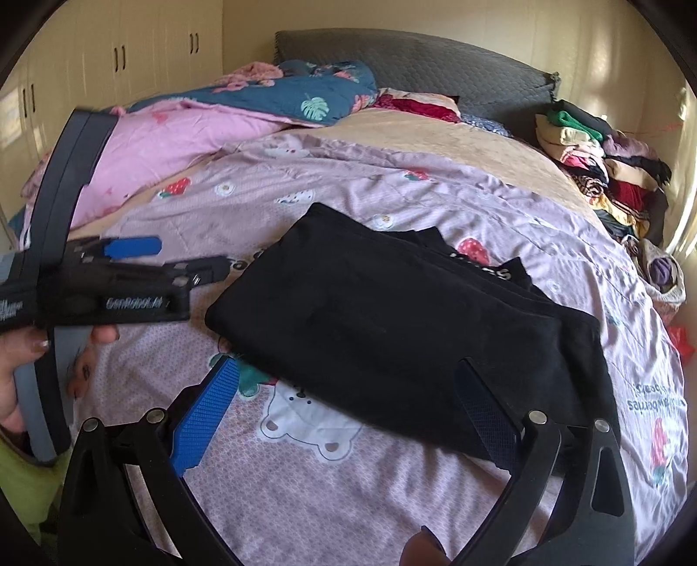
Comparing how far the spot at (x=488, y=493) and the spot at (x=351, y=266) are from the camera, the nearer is the spot at (x=488, y=493).
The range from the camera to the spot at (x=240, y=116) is 66 centimetres.
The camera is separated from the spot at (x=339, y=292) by 25 centimetres.
